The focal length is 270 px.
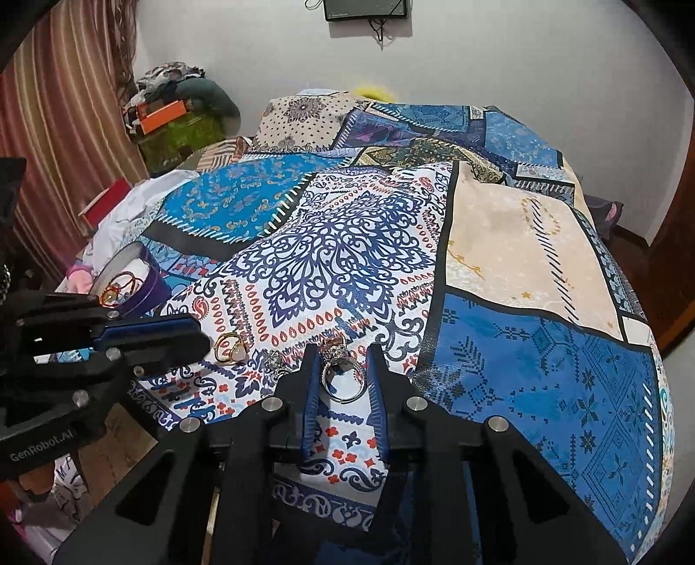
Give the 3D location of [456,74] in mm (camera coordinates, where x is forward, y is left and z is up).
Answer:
(910, -580, 1052)

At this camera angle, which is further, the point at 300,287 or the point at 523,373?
the point at 300,287

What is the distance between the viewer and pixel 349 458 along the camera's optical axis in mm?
86

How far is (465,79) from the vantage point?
91.1 centimetres

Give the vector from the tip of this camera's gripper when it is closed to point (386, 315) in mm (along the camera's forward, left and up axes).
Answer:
(7, -24, 23)

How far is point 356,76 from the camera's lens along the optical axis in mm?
1090

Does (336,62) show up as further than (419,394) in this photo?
Yes

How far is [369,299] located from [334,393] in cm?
5.2

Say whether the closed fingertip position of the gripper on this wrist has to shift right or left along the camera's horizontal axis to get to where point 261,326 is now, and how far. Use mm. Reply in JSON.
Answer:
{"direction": "left", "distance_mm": 43}

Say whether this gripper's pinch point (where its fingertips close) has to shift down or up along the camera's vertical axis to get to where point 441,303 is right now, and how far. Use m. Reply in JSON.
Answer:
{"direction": "up", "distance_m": 0.028}

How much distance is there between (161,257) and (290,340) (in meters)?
0.220

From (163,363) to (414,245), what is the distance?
6.48 inches

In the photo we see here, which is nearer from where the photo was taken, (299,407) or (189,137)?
(299,407)

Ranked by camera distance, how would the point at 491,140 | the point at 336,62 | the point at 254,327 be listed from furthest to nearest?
the point at 336,62 > the point at 491,140 > the point at 254,327

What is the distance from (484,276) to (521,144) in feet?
1.799

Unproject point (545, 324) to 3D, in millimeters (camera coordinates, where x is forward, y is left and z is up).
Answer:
(124, -123, -22)

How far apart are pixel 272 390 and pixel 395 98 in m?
1.494

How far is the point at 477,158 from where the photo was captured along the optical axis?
378 millimetres

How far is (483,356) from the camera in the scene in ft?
0.379

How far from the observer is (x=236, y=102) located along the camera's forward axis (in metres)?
1.355

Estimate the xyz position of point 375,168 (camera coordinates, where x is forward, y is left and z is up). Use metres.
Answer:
(0.292, -0.043, 0.140)

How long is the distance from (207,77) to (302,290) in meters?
1.966

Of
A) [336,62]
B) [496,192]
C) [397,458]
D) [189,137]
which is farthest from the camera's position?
[189,137]

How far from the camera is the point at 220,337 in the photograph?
0.462 feet

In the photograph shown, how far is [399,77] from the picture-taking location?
103.3 centimetres

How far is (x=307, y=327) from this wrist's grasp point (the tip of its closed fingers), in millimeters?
25

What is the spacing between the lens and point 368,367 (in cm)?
11.3
